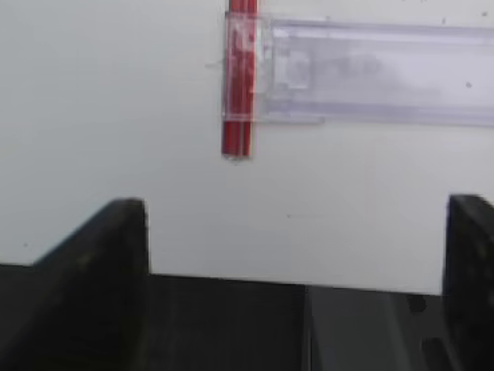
the red strip sideways correction: 2.1 centimeters left
distance camera to the red strip: 24.1 centimeters
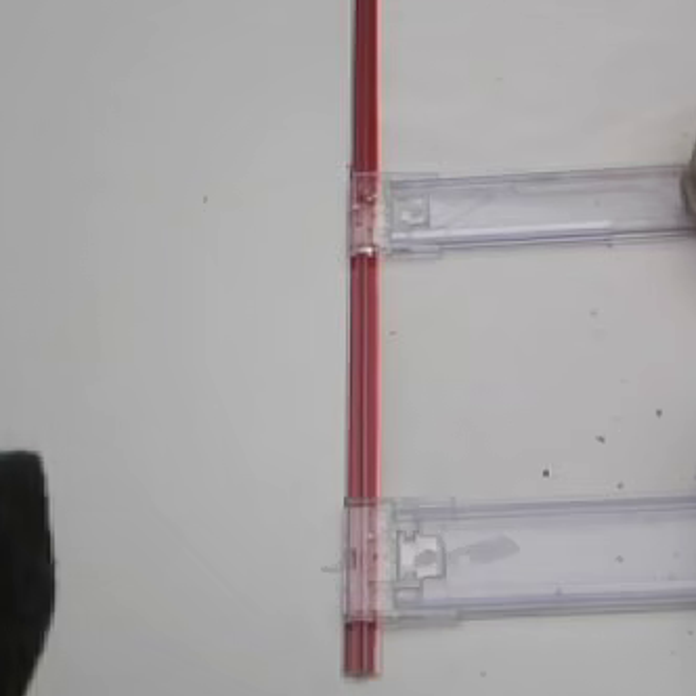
the red strip @ column 363, row 403 sideways correction: 1.3 centimeters left
distance camera to the red strip @ column 363, row 403: 36.5 centimeters
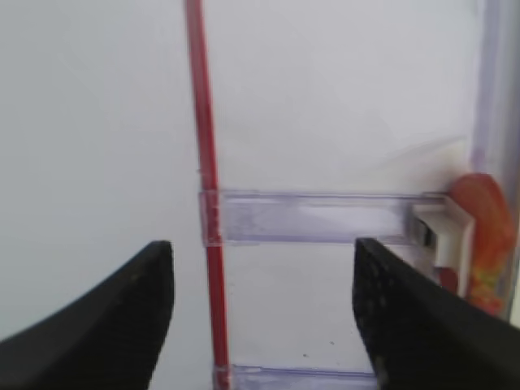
the red strip sideways correction: 3.0 centimeters left
distance camera to the red strip: 29.3 centimeters
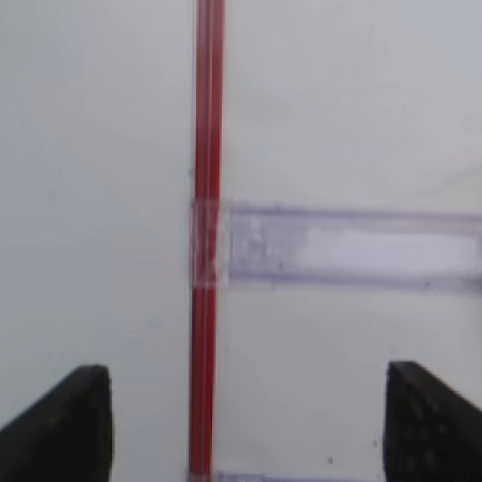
the red strip sideways correction: 1.2 centimeters left
distance camera to the red strip: 23.5 centimeters
